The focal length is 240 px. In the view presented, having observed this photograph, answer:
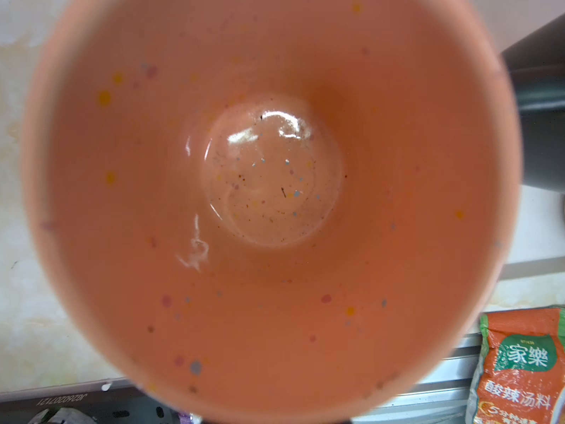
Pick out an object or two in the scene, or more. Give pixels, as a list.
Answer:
- peach-orange mug (271, 206)

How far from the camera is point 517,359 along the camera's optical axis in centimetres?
19.2

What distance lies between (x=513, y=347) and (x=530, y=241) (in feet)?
0.258

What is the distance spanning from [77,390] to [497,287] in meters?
0.364

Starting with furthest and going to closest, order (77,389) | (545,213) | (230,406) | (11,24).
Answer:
(77,389) > (545,213) > (11,24) > (230,406)

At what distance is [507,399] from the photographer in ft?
0.640

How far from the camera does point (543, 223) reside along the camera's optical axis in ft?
0.602

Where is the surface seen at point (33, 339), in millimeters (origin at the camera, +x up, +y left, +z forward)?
(-102, 214, 198)

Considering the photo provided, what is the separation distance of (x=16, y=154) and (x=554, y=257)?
0.413 metres

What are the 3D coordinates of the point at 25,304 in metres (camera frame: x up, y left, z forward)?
(-0.072, 0.214, 0.191)

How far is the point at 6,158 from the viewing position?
0.168 metres

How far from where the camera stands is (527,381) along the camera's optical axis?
192mm

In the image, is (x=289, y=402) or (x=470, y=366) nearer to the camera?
(x=289, y=402)

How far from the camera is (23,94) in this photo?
0.526 feet

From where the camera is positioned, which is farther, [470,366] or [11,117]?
[470,366]

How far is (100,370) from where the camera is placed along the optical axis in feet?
0.668

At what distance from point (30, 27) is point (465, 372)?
16.39 inches

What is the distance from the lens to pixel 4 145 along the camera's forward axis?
16.7 centimetres
